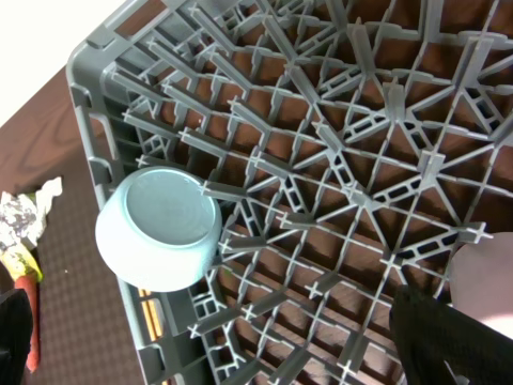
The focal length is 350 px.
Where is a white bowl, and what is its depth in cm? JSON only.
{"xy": [157, 230], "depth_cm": 28.4}
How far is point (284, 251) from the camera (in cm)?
33.4
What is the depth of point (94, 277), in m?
0.47
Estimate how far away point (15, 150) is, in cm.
59.2
